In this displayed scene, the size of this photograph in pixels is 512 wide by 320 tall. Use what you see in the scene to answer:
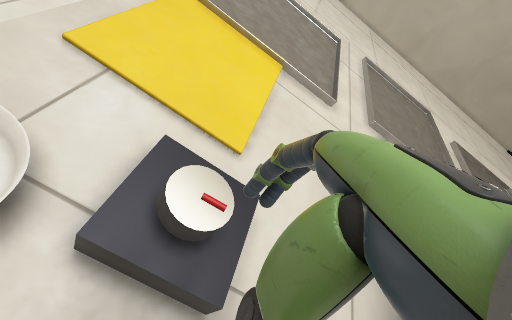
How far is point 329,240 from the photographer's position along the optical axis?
2.99 inches

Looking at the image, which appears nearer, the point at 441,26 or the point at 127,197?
the point at 127,197

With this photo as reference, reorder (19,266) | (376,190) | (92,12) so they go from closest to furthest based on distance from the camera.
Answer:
(376,190) < (19,266) < (92,12)

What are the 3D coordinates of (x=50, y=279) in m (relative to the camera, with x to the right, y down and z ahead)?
(-0.219, 0.127, 0.274)

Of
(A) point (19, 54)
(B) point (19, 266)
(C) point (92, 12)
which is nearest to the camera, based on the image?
(B) point (19, 266)

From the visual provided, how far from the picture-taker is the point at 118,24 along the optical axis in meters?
0.534

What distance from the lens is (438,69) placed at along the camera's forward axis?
2.730m

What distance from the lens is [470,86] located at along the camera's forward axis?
108.47 inches

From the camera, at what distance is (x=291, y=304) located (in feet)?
0.271

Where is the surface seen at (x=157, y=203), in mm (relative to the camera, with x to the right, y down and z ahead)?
(-123, 54, 320)

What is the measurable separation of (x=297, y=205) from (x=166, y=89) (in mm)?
353

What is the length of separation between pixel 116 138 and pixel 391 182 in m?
0.421

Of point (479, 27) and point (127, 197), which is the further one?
point (479, 27)

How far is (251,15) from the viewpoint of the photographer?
961mm

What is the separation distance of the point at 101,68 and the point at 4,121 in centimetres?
20.8

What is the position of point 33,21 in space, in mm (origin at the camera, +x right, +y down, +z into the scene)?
(-380, -237, 439)

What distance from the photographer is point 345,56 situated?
135.8cm

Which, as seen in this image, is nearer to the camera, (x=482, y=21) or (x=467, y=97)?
(x=482, y=21)

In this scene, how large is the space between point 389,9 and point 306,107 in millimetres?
2429

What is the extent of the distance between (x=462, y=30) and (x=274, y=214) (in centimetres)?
307.9

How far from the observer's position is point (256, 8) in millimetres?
1029

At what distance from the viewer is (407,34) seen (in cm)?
259.9

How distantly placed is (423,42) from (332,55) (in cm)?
204.1
